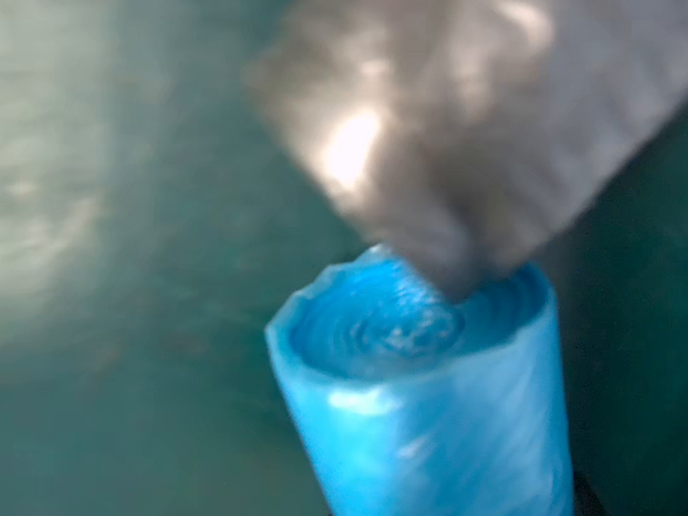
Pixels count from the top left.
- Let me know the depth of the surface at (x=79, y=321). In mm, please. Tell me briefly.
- From where the picture was taken, the surface at (x=79, y=321) is about 90 millimetres away.
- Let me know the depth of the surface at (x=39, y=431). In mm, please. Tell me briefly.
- From where the picture was taken, the surface at (x=39, y=431) is about 95 millimetres away.
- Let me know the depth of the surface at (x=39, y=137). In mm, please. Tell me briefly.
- From where the picture was taken, the surface at (x=39, y=137) is about 81 millimetres away.
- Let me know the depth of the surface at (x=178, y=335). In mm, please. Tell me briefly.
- From where the picture was taken, the surface at (x=178, y=335) is about 92 millimetres away.
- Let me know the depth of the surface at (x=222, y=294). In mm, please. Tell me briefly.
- From where the picture was taken, the surface at (x=222, y=294) is about 90 millimetres away.
